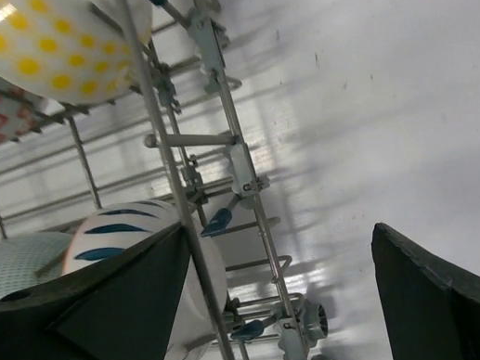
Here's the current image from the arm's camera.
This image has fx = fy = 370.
Relative to the jaws, the side-to-side position of the yellow-dotted bowl at x=50, y=46 is 11.7cm left.
